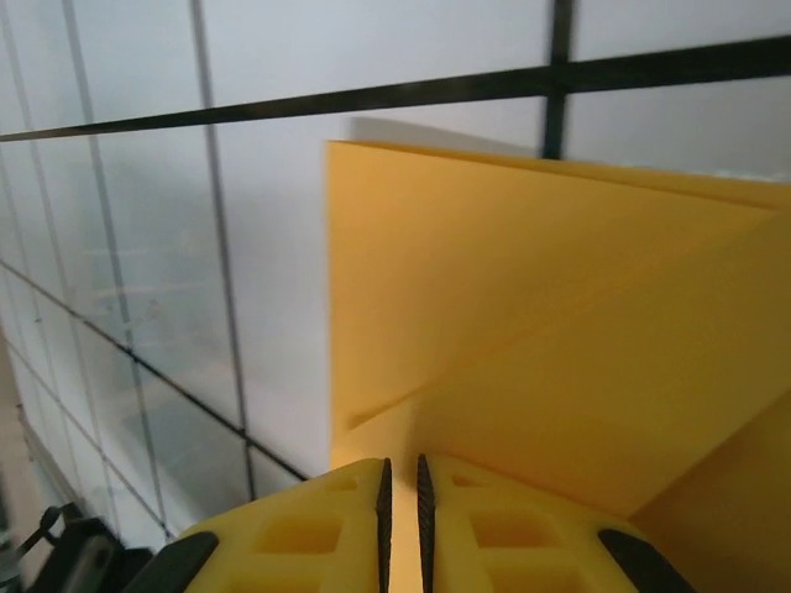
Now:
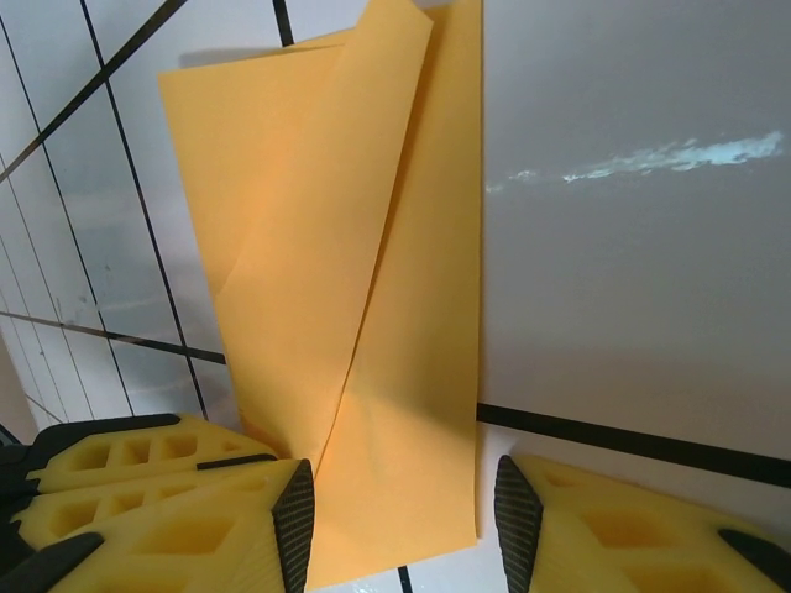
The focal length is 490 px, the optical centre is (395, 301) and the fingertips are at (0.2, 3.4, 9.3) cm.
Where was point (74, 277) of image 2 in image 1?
[102, 281]
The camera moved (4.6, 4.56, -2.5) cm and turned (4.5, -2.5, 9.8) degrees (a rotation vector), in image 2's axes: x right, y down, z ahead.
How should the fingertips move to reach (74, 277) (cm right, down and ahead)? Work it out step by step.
Same point in image 1: (102, 281)
Lens distortion: small
With the camera's turn undone = (102, 281) rotated by (-4.5, 2.5, -9.8) degrees = (133, 367)
Parallax in y = 367 − 277 = 90 px
Pixels from centre = 367 − 301 = 66 px
Depth = (focal length × move down − pixels from centre × move ahead) / parallax = (490 × 4.56 − 66 × (-2.5)) / 90 = (2234.4 − (-165)) / 90 = 2399.4 / 90 = 26.7 cm
Right of the camera ≈ -17.7 cm
Down from the camera ≈ -1.3 cm
From the fingertips = (right, down, depth) − fingertips = (-17.7, -1.3, 26.7) − (0.2, 3.4, 9.3) = (-17.9, -4.7, 17.4) cm
Is that point where the fingertips would close? no
